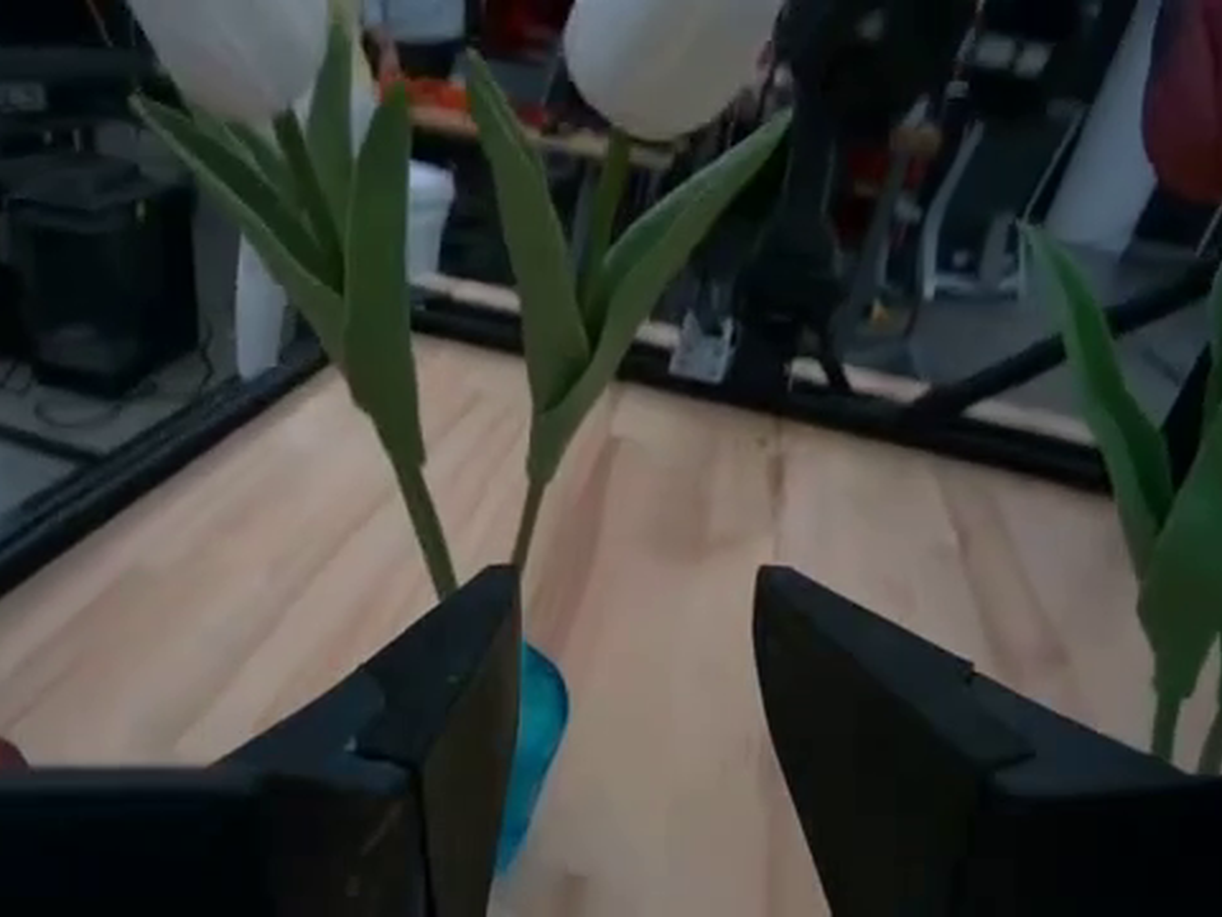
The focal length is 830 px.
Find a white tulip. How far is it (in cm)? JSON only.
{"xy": [238, 47], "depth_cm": 14.6}
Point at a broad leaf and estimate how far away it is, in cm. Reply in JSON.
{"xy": [1123, 431], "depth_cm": 18.3}
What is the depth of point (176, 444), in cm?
54.1
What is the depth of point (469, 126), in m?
2.698
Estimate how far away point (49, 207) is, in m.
2.043
